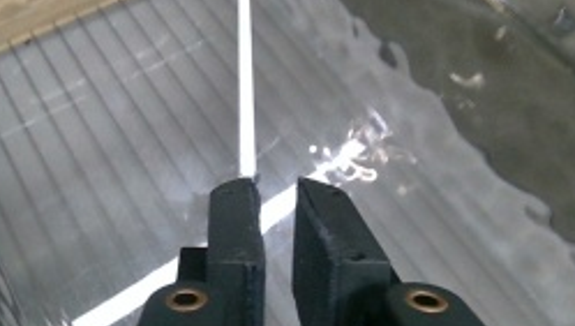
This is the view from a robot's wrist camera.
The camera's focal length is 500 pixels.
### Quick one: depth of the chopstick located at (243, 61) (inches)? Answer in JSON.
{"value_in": 8.3}

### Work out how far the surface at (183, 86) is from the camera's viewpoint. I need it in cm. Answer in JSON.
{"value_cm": 20.5}

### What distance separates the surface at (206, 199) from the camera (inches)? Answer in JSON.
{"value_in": 7.2}

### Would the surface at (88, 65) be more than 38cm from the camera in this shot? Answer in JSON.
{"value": false}

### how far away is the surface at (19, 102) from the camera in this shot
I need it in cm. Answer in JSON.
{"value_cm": 19.2}

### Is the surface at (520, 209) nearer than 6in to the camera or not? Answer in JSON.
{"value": false}

